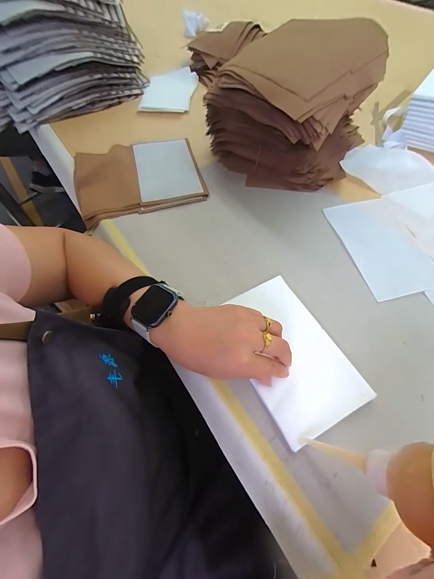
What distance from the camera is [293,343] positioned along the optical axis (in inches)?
12.14

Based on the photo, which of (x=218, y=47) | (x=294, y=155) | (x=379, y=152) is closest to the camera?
(x=294, y=155)

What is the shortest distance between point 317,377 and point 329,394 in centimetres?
2.0

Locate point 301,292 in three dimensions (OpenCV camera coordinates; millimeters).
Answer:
(122, 5, 363)

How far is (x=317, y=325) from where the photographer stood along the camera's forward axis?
31.9 cm

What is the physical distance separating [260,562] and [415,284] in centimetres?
45.8

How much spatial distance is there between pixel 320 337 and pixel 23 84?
785mm

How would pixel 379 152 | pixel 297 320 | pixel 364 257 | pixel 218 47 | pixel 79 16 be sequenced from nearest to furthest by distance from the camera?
pixel 297 320 < pixel 364 257 < pixel 379 152 < pixel 79 16 < pixel 218 47

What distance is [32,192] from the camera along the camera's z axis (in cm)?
132.7

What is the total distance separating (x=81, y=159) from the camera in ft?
1.618

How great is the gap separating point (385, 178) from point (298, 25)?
11.81 inches

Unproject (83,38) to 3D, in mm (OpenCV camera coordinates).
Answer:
(-304, -573, 572)

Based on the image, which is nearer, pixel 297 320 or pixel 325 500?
pixel 325 500

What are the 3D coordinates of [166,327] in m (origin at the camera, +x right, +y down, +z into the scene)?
(-0.052, 0.039, 0.259)

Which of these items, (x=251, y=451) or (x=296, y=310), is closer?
(x=251, y=451)

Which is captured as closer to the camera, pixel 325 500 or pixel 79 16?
pixel 325 500

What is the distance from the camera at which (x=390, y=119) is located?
526mm

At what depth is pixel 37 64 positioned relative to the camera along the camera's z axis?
541 millimetres

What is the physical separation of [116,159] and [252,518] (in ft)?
2.206

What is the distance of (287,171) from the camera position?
442mm

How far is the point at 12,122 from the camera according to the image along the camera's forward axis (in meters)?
0.586

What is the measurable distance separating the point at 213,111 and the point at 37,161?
50.56 inches

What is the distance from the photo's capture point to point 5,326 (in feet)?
0.622
